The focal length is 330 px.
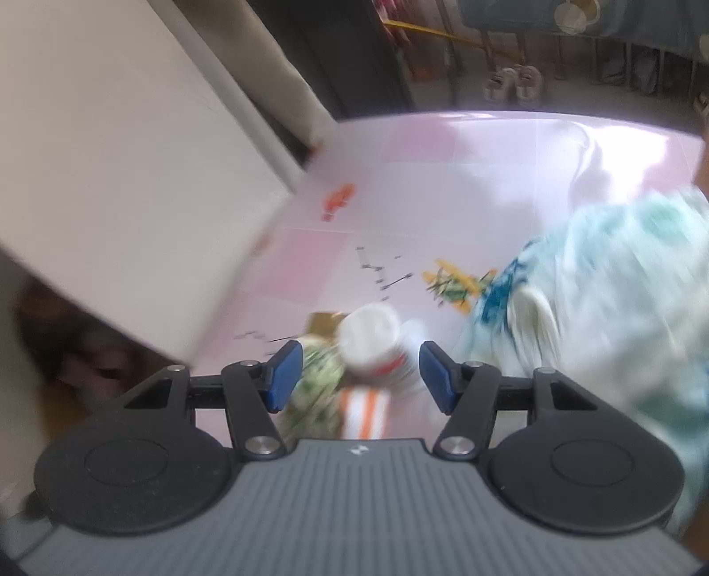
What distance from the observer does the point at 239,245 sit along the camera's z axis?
1.229 feet

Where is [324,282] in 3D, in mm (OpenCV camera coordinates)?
(-43, 4, 367)

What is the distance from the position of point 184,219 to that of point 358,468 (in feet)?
1.072

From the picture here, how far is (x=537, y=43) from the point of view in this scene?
2.877 ft

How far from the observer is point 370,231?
376 mm

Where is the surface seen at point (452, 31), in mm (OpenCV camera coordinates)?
(356, -986, 1009)

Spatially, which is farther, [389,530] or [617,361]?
[617,361]

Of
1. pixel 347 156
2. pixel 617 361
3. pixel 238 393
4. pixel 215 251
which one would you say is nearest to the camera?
pixel 238 393

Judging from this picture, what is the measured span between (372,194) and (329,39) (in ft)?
1.266

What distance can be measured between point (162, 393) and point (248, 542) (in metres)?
0.054

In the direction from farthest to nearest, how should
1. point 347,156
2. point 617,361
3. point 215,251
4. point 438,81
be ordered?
1. point 438,81
2. point 347,156
3. point 215,251
4. point 617,361

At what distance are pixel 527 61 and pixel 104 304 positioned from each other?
145.7cm

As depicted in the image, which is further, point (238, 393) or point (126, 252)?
point (126, 252)

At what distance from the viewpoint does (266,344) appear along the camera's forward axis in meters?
0.356

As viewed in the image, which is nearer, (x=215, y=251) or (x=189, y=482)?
(x=189, y=482)

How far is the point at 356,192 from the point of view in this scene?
418mm

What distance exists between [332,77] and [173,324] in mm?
536

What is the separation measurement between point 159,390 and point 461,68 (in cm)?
148.8

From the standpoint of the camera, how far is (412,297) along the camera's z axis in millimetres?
312

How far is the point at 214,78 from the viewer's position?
0.292 metres

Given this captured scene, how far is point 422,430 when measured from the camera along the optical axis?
246mm

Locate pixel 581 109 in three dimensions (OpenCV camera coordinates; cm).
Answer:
(78.2, -60.4, 87.1)

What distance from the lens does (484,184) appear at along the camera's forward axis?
1.117 ft
